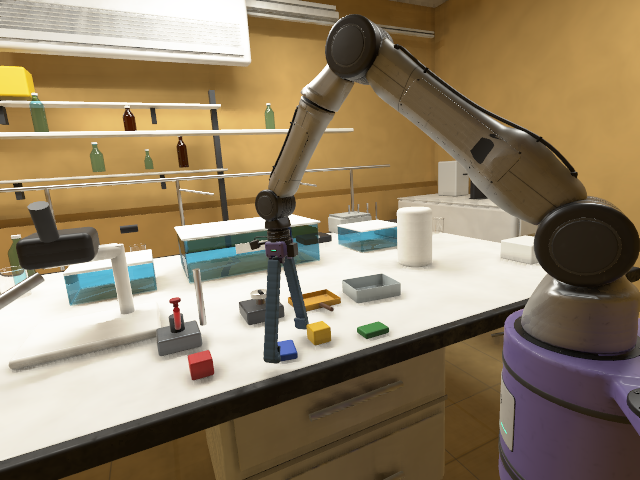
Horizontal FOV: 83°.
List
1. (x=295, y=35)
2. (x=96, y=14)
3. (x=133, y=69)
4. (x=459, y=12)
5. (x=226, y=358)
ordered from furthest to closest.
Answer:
(x=459, y=12) > (x=295, y=35) > (x=133, y=69) > (x=96, y=14) > (x=226, y=358)

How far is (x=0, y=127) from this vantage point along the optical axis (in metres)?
3.104

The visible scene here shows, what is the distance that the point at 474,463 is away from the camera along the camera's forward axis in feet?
5.530

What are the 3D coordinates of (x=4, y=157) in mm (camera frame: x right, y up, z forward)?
(-2752, 720, 3145)

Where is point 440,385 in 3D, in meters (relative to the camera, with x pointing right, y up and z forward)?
(0.477, -0.576, 1.427)

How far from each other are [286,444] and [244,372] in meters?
0.354

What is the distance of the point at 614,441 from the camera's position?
54.8 centimetres

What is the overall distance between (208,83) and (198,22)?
23.78 inches

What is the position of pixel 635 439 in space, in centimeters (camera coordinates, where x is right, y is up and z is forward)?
(47.1, -29.8, 53.8)

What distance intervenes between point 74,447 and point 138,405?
0.145m

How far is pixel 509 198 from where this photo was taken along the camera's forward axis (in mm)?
639

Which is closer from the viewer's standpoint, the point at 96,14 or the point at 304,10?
the point at 96,14

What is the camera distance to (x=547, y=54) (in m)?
3.610

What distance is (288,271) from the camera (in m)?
1.081

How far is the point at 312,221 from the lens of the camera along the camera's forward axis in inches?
81.59

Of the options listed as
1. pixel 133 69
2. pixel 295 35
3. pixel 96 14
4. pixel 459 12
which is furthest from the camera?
pixel 459 12

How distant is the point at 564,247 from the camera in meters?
0.588

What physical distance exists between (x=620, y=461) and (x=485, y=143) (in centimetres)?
54.5

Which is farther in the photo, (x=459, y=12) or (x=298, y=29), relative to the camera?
(x=459, y=12)

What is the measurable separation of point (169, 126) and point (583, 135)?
4039 mm

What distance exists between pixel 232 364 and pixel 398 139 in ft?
14.493

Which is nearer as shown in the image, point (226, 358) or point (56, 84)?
point (226, 358)

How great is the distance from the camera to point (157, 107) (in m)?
3.277
